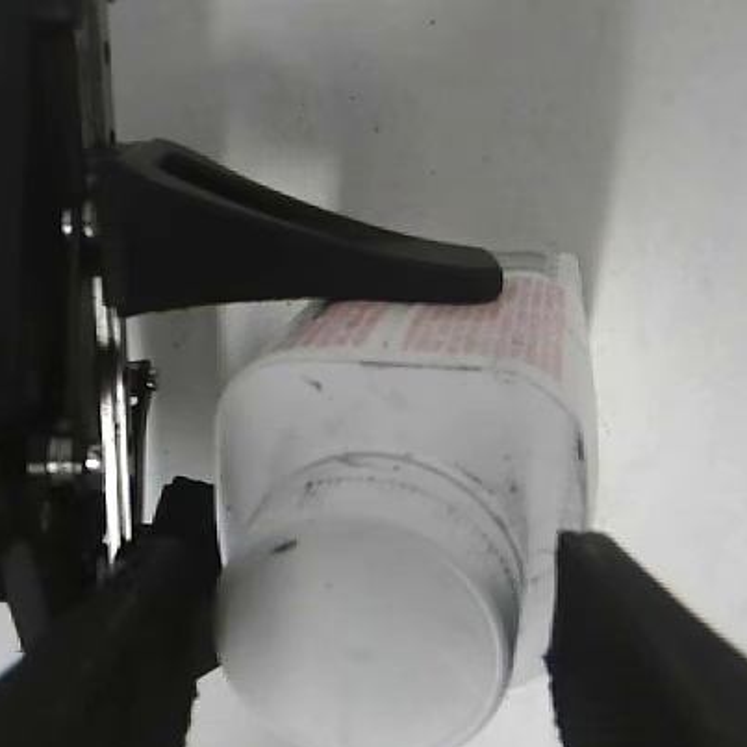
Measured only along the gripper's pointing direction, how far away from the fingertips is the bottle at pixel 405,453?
The gripper's remaining advance to be level with the bottle at pixel 405,453 is 1.0cm.

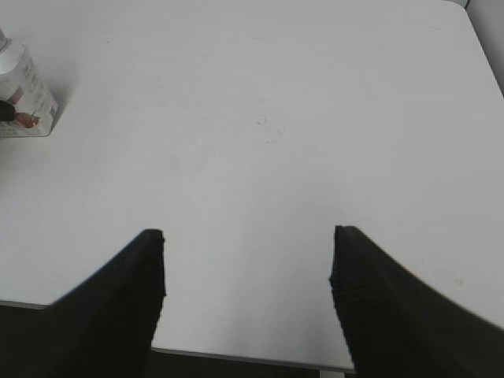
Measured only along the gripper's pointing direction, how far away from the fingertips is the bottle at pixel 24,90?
The gripper's remaining advance to be level with the bottle at pixel 24,90 is 30.5cm.

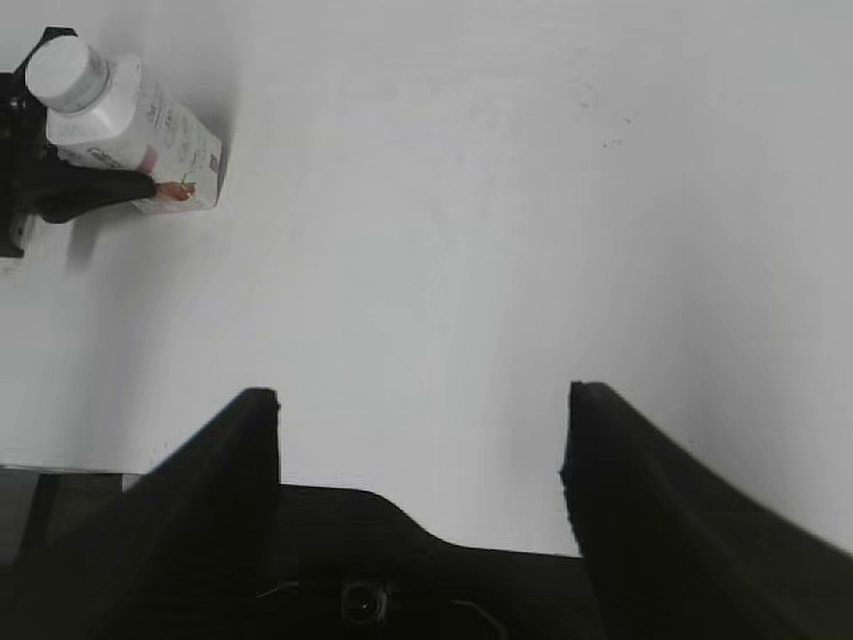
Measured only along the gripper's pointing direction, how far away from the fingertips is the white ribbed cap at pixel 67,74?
The gripper's remaining advance to be level with the white ribbed cap at pixel 67,74 is 26.5cm.

